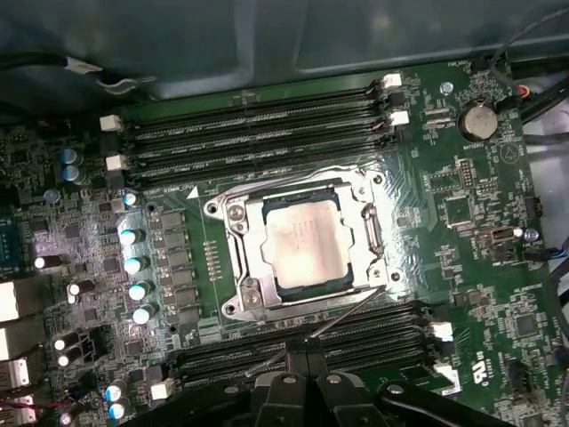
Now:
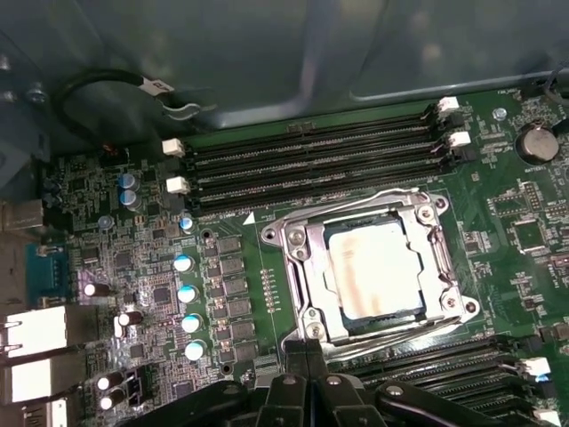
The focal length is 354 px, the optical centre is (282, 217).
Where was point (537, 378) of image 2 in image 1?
[443, 338]
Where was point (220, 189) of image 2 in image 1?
[163, 163]
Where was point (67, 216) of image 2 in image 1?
[11, 191]
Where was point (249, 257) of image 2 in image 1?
[193, 229]
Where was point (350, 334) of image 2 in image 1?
[283, 301]
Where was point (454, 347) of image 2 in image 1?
[377, 311]
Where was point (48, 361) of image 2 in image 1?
[4, 330]
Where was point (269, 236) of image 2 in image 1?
[212, 209]
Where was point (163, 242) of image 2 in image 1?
[109, 215]
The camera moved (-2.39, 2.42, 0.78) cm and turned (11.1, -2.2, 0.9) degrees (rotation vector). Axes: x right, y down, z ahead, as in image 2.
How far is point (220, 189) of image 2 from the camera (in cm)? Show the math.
Match in image 1: (163, 163)
Lens distortion: small
With the camera's turn undone = (163, 163) rotated by (-11.1, 2.2, -0.9) degrees = (179, 234)
Shift in y = 234 - 189 = 45 px
Pixels from centre = 234 - 217 = 17 px
Depth = (focal length · move down - pixels from centre · move ahead) / shift = (354 · 2.42 - 17 · 0.78) / 45 = (856.68 - 13.26) / 45 = 843.42 / 45 = 18.7 cm
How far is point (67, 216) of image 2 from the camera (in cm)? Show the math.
Match in image 1: (11, 191)
Lens distortion: small
With the camera's turn undone = (11, 191) rotated by (-11.1, 2.2, -0.9) degrees = (31, 264)
Shift in y = 264 - 216 = 48 px
Pixels from centre = 264 - 217 = 47 px
Depth = (focal length · move down - pixels from centre · move ahead) / shift = (354 · 2.42 - 47 · 0.78) / 48 = (856.68 - 36.66) / 48 = 820.02 / 48 = 17.1 cm
